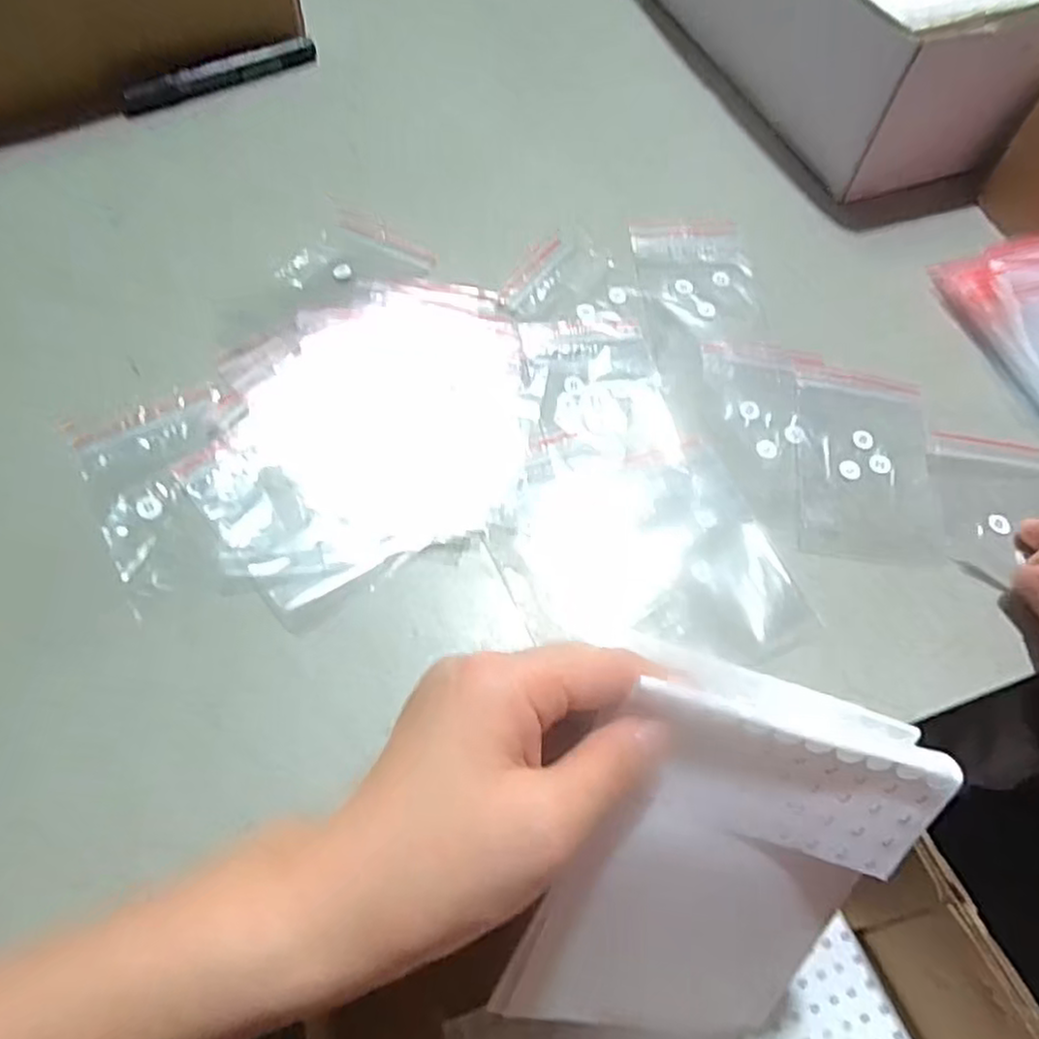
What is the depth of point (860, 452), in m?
0.348
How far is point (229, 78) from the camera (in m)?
0.459
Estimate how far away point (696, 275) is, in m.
0.406
